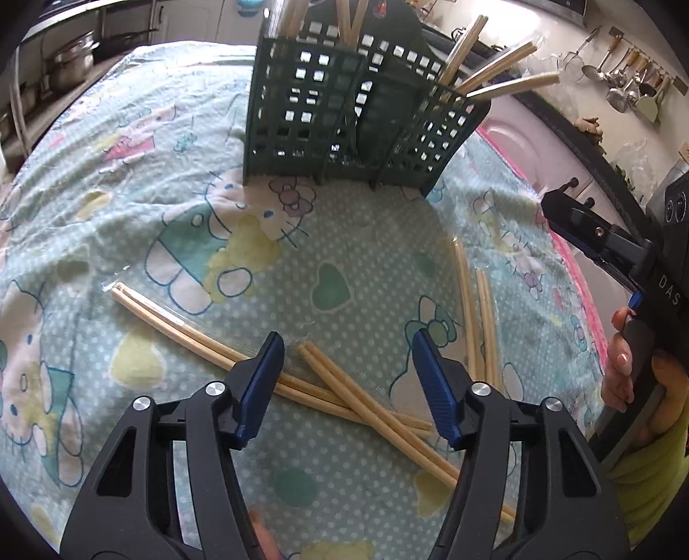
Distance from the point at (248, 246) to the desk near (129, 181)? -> 11.7 centimetres.
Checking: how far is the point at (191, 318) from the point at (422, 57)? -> 27.1 centimetres.
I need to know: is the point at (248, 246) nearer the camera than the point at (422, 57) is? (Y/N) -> Y.
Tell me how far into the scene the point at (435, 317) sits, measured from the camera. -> 16.6 centimetres.
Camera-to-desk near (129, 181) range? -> 14.1 centimetres.
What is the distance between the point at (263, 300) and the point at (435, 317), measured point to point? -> 10.7 centimetres.
